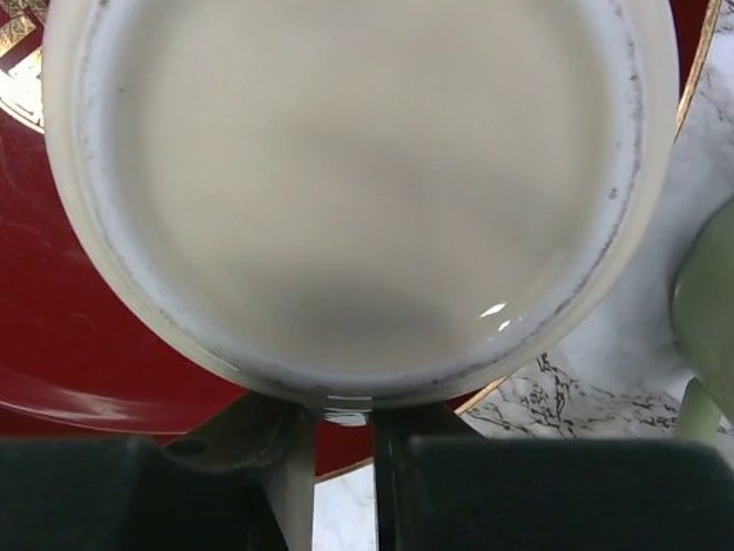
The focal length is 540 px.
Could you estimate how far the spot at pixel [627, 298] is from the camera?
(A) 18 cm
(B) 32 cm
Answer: (A) 18 cm
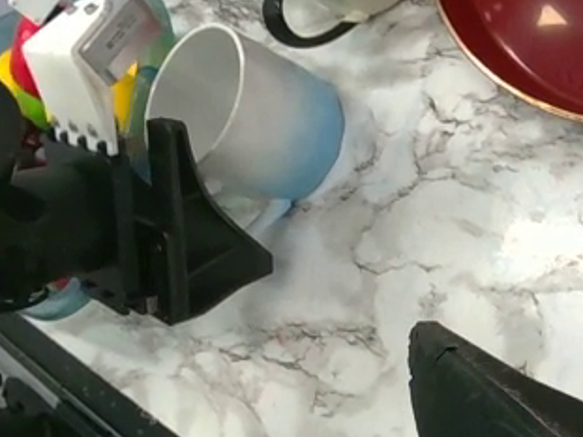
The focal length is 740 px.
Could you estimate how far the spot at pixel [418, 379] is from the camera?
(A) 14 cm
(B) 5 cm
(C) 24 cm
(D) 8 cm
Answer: (A) 14 cm
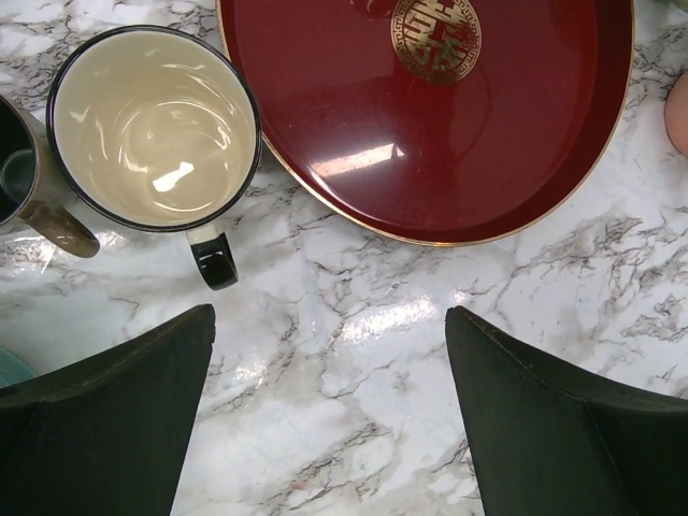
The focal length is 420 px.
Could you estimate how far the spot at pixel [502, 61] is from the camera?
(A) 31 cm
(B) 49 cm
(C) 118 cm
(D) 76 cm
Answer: (A) 31 cm
